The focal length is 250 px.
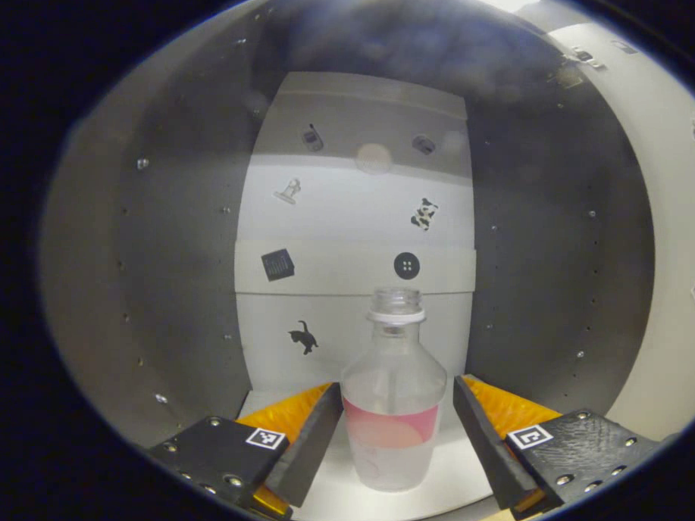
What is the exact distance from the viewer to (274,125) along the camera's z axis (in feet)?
1.060

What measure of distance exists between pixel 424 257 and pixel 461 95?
0.399 metres

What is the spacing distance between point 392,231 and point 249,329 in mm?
257

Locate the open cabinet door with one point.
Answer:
[686, 236]

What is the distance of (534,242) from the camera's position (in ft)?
0.730

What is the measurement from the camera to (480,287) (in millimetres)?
329

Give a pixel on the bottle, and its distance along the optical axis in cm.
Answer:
(392, 410), 9.9 cm

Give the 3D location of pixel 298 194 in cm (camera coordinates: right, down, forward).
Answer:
(-7.1, -10.3, 32.4)

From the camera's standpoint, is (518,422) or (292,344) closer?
(518,422)

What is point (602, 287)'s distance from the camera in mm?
124

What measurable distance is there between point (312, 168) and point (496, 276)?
12.57 inches

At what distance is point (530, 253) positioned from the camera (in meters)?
0.231

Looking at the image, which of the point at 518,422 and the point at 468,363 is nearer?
the point at 518,422

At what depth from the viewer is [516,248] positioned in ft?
0.840

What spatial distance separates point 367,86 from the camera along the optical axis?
1.111ft

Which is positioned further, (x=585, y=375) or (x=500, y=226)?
(x=500, y=226)

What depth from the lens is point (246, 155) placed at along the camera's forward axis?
0.968 feet

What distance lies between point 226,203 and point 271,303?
157 mm

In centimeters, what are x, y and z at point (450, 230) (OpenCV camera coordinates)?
(15.6, -5.3, 34.3)
